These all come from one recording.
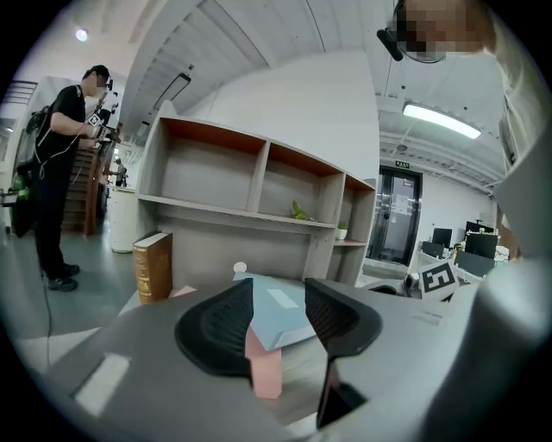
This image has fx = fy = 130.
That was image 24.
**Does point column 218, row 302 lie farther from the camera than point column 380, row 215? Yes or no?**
No

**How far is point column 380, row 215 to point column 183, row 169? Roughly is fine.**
Around 148in

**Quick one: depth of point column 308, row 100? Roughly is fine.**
Around 23in

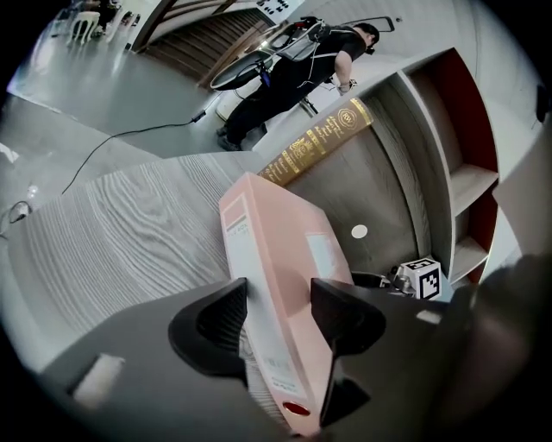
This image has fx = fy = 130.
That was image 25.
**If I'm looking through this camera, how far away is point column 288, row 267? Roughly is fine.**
Around 4in

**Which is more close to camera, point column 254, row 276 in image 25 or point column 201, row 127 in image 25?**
Point column 254, row 276 in image 25

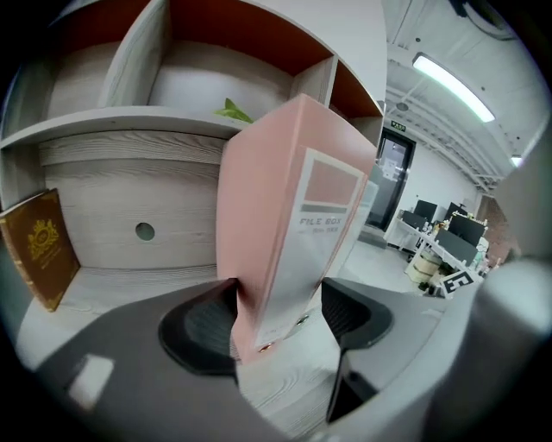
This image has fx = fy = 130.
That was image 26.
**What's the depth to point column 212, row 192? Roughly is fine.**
Around 11in

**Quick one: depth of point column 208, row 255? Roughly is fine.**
Around 13in

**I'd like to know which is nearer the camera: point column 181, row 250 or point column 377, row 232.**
Point column 181, row 250

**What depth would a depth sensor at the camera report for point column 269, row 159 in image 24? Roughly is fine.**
Around 18in

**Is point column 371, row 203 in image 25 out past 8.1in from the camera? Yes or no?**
Yes

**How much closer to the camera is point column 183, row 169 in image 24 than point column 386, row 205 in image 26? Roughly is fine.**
89in

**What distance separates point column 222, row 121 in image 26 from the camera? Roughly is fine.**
Around 5in

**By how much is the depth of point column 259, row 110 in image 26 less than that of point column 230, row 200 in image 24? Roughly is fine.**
8in

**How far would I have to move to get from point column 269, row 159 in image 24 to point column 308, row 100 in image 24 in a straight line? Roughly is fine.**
Around 20in

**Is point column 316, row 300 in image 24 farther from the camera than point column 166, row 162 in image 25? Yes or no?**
No

